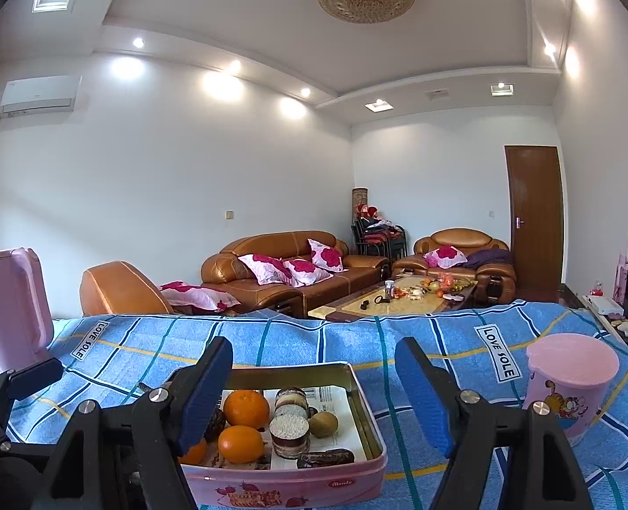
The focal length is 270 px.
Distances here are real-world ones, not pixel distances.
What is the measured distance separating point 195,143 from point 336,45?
1.859 m

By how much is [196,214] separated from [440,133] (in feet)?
12.080

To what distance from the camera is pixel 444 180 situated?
3.708m

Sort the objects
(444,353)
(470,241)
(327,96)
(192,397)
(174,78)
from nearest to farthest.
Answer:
(192,397) < (444,353) < (174,78) < (470,241) < (327,96)

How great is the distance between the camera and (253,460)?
0.177 meters

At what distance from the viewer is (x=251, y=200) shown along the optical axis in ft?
9.726

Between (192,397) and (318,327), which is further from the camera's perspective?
(318,327)

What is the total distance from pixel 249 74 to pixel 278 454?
3528mm

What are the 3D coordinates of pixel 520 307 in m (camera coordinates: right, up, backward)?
(0.320, -0.076, -0.324)

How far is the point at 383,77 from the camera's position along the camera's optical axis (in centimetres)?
302.0

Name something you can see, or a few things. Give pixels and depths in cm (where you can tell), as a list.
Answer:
- pink cup [570, 388]
- kiwi [323, 424]: 20.9 cm
- pink tin [345, 479]: 12.9 cm

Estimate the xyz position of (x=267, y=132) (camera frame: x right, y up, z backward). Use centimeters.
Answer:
(-57.0, 153.7, -311.5)

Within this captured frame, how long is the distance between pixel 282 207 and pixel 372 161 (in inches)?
79.80

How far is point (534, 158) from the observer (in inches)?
109.46

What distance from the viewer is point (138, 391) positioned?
0.261 metres

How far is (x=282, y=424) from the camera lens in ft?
0.642

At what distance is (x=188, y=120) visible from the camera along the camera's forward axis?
2299mm

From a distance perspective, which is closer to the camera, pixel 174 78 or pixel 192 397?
pixel 192 397
